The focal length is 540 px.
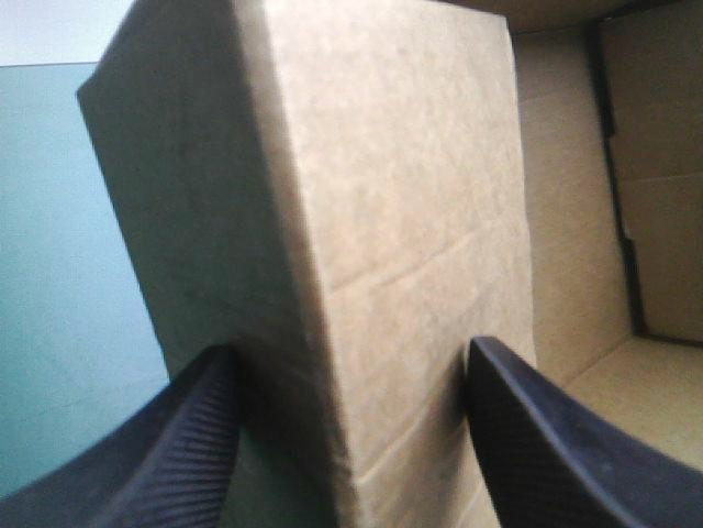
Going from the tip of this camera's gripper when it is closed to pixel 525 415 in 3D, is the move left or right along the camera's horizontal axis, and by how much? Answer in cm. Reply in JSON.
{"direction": "right", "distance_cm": 2.6}

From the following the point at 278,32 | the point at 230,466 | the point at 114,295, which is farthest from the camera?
the point at 114,295

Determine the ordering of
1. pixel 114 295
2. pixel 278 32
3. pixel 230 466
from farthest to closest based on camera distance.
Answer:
1. pixel 114 295
2. pixel 230 466
3. pixel 278 32

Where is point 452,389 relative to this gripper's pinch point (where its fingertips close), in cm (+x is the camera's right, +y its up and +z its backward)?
(2.3, -0.4, -0.5)

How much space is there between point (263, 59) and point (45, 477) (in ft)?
0.21

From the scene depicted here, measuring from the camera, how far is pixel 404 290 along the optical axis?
0.351ft

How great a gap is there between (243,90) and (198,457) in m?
0.06

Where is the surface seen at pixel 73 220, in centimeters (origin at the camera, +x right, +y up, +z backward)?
(-21.1, 1.3, -42.1)

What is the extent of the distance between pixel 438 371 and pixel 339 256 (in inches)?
1.78

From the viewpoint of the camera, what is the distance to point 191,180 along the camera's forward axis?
107mm

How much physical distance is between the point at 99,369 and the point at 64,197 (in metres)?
0.15

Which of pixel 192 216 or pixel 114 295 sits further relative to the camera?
pixel 114 295

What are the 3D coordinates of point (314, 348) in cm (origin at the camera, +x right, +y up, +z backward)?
(-0.5, -1.8, -8.7)

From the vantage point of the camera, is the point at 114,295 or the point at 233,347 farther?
the point at 114,295

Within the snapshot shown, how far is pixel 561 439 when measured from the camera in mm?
77

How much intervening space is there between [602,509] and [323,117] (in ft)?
0.21

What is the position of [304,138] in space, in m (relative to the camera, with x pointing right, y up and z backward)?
(-0.006, 0.015, -0.082)

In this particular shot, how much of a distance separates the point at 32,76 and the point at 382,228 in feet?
1.67

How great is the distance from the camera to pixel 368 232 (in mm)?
96

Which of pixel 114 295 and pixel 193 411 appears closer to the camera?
pixel 193 411

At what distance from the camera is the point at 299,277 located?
0.278 ft

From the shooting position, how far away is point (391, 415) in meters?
0.10

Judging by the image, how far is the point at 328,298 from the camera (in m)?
0.09

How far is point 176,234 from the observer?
12.4 cm

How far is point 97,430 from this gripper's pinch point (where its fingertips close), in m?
0.29

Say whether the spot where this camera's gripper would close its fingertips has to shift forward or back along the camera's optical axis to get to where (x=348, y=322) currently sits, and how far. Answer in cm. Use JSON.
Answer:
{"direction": "back", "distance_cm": 2.9}

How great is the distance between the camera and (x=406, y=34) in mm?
110
